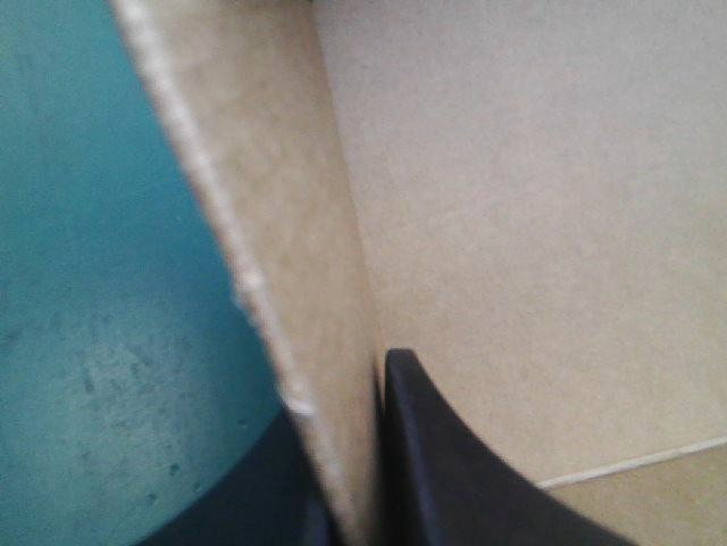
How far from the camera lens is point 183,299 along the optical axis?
0.217 meters

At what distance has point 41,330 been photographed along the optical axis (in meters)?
0.217

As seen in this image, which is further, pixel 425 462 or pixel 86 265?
pixel 86 265

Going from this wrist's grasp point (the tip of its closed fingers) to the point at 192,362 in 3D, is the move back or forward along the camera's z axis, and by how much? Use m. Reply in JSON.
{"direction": "forward", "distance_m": 0.097}

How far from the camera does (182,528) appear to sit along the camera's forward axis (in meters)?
0.062

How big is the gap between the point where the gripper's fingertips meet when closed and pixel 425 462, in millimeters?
45

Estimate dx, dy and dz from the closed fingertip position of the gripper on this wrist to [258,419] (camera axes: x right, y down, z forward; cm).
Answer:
(-4.0, 3.5, 9.6)

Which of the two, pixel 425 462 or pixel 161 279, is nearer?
pixel 425 462

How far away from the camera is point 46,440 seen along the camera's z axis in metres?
0.217

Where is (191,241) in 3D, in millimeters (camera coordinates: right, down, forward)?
(-65, -1, 217)

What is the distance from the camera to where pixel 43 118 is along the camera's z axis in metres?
0.218

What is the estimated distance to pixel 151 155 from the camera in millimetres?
218

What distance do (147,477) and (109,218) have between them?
0.328ft

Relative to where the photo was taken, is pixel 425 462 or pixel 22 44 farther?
pixel 22 44

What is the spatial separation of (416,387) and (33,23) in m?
0.212

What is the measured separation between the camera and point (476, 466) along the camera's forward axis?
0.075 meters

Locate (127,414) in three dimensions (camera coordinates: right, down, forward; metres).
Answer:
(-0.089, 0.065, 0.217)

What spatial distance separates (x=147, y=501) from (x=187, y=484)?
17 millimetres

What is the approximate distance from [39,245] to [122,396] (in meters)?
0.066

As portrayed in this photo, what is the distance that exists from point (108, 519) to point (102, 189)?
0.126 meters

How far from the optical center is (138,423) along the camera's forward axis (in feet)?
0.712

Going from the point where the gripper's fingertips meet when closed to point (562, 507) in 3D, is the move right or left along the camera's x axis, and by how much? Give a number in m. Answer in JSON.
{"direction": "right", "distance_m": 0.021}

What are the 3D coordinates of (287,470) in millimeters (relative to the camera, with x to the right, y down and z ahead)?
(-9, 30, 75)

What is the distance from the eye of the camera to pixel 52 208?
21.8 centimetres

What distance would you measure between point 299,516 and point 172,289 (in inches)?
6.60
